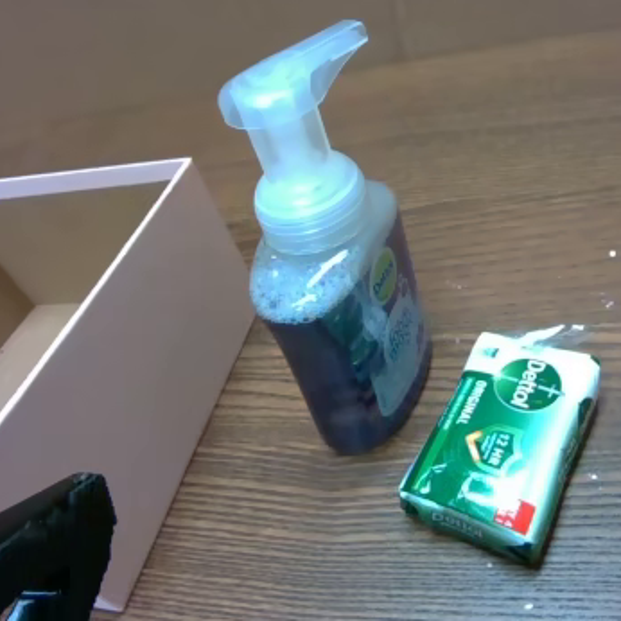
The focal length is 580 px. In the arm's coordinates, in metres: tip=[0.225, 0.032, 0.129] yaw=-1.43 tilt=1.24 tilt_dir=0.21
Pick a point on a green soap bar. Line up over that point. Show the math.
Green soap bar: at (510, 444)
Spot straight below the gripper: below the picture
Offset right in the picture: about 0.026 m
Offset up in the picture: about 0.079 m
Picture right, in the arm's axes = (cos(yaw), sin(yaw)) = (cos(-1.43), sin(-1.43)) = (0.140, -0.990)
Picture up, in the arm's axes = (-sin(yaw), cos(yaw)) = (0.990, 0.140)
Move = offset right * picture right + offset up * picture up = 0.026 * (0.140, -0.990) + 0.079 * (0.990, 0.140) = (0.082, -0.015) m
Target = tip + move = (0.225, 0.032) + (0.082, -0.015) = (0.307, 0.017) m
Distance to move = sqrt(0.082^2 + (-0.015)^2) = 0.083 m
Lined up before moving (within 0.02 m)? 0.083 >= 0.02, so no
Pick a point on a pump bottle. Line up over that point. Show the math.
Pump bottle: at (329, 280)
Spot straight below the gripper: below the picture
Offset right in the picture: about -0.031 m
Offset up in the picture: about 0.112 m
Picture right, in the arm's axes = (cos(yaw), sin(yaw)) = (cos(-1.43), sin(-1.43)) = (0.140, -0.990)
Picture up, in the arm's axes = (-sin(yaw), cos(yaw)) = (0.990, 0.140)
Move = offset right * picture right + offset up * picture up = -0.031 * (0.140, -0.990) + 0.112 * (0.990, 0.140) = (0.107, 0.046) m
Target = tip + move = (0.225, 0.032) + (0.107, 0.046) = (0.332, 0.078) m
Distance to move = sqrt(0.107^2 + 0.046^2) = 0.116 m
Lined up before moving (within 0.02 m)? 0.116 >= 0.02, so no
